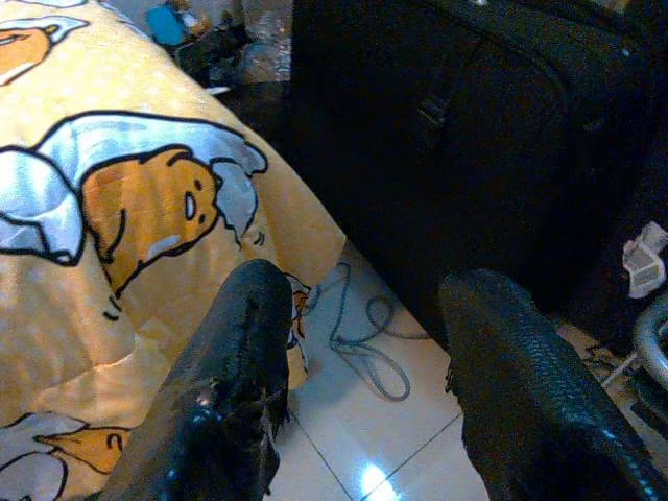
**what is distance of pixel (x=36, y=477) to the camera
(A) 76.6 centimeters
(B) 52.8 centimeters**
B

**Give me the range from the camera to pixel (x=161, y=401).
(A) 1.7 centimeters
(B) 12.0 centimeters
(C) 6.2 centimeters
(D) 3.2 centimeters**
C

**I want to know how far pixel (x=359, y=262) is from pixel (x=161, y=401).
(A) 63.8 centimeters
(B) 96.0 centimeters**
B

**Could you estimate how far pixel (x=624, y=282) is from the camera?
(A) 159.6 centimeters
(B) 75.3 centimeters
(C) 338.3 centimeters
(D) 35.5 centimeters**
B

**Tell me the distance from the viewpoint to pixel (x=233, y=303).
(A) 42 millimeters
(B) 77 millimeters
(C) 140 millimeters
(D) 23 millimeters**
B

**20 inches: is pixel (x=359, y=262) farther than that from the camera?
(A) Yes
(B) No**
A

